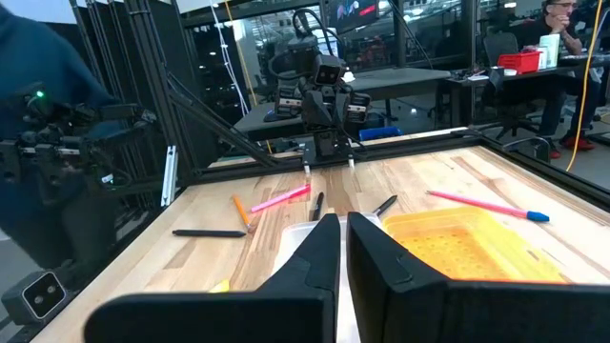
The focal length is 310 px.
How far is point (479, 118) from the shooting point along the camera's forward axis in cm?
263.6

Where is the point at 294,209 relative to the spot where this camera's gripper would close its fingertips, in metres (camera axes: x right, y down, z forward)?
(-0.041, 0.048, 0.455)

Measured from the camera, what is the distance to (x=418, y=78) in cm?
105.7

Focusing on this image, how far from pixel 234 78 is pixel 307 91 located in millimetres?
3314

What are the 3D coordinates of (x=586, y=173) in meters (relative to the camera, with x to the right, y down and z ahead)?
(2.004, 0.009, 2.225)

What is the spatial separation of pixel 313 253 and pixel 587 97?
310.0 cm

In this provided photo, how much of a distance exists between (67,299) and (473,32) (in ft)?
11.208

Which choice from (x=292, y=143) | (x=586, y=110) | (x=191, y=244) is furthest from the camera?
(x=586, y=110)

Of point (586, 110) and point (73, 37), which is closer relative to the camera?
point (586, 110)

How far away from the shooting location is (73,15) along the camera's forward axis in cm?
255.4

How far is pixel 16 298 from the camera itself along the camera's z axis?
1.133 feet

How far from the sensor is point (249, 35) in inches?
139.02

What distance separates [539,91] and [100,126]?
2795 mm

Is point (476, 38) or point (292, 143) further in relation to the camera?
point (476, 38)

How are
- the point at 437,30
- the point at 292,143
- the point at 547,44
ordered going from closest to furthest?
the point at 292,143 < the point at 547,44 < the point at 437,30

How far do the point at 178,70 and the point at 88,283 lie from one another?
9.243 feet

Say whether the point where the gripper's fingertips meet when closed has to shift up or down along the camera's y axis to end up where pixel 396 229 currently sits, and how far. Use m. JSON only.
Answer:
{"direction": "down", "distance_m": 0.059}

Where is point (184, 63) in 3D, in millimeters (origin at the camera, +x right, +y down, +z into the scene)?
(-1254, -1077, 3023)

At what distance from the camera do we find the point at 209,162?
914mm

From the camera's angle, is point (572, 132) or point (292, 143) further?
point (572, 132)

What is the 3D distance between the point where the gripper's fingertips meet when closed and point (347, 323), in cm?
23.6

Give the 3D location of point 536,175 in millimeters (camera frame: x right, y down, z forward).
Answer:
(395, 6, 538)

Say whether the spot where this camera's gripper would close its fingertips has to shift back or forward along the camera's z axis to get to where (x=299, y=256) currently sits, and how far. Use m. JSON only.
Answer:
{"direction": "back", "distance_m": 0.038}

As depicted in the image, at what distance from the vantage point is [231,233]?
50.4 centimetres

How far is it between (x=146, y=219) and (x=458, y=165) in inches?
25.56

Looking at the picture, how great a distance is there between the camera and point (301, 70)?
60.5cm

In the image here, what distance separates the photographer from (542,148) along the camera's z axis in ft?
1.992
